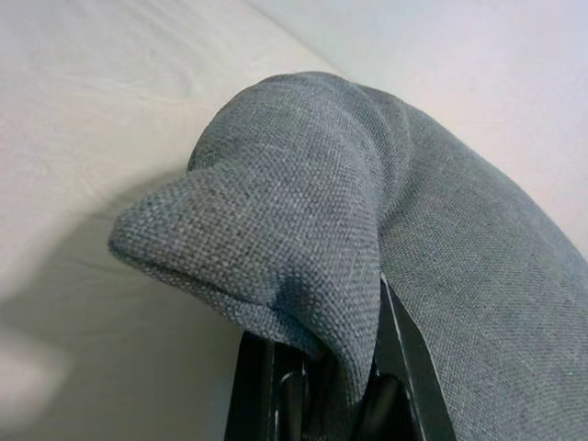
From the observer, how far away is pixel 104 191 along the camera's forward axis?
22.0 cm

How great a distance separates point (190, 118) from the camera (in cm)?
31.3

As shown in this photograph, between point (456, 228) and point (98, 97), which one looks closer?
point (456, 228)

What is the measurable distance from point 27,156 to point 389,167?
0.676 feet

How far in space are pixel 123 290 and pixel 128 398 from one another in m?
0.051

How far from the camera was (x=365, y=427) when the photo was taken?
6.4 centimetres

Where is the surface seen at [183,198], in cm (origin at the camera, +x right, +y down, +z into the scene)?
(-1.8, -0.3, 6.1)

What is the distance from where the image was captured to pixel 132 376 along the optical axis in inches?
6.30

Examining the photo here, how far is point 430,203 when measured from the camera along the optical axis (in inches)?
4.72

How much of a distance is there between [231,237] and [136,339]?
5.46 inches

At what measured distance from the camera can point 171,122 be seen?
29.6 cm

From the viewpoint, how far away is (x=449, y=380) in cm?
8.3

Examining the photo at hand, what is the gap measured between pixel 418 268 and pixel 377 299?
0.125 ft

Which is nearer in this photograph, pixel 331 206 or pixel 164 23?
pixel 331 206

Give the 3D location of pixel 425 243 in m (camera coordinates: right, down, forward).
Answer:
(0.039, 0.007, 0.110)

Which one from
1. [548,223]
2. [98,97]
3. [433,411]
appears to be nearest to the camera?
[433,411]

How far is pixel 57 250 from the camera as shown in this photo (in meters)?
0.183

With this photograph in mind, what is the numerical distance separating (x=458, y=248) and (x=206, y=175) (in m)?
0.082

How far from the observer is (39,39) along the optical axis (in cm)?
29.1

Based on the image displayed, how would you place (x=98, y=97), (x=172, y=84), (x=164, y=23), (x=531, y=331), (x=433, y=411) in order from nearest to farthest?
(x=433, y=411)
(x=531, y=331)
(x=98, y=97)
(x=172, y=84)
(x=164, y=23)

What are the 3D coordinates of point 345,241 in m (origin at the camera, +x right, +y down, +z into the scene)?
(0.009, 0.004, 0.067)

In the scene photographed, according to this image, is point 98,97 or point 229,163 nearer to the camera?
point 229,163
